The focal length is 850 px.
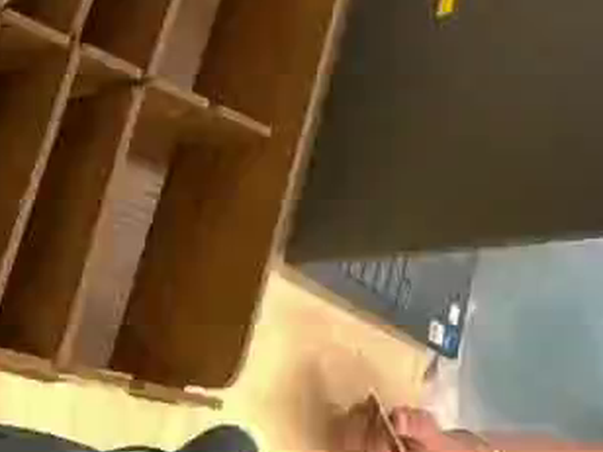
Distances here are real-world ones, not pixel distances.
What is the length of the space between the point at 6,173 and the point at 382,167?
24.2 centimetres

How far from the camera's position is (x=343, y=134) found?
52.5 centimetres

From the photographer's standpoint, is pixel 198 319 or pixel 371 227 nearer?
pixel 198 319

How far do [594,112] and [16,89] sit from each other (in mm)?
239

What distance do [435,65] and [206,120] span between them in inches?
7.84

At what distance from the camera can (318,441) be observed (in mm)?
576

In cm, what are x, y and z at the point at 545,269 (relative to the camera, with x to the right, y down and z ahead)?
(29.2, 5.2, 99.7)

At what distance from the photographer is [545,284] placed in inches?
38.91

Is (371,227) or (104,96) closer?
(104,96)

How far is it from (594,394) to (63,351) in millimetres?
794

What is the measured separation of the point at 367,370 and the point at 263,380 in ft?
0.418

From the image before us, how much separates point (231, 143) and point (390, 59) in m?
0.205

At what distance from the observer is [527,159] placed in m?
0.393

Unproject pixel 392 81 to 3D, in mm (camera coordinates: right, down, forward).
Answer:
(54, -86, 505)

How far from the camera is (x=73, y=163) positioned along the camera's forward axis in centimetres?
30.5

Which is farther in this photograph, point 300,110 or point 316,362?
point 316,362

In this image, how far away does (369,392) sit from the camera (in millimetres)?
631

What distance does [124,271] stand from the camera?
0.352m

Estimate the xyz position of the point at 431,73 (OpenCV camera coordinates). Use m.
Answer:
(0.074, -0.086, 0.479)

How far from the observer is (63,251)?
0.289 meters

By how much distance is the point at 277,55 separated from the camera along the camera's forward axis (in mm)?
349
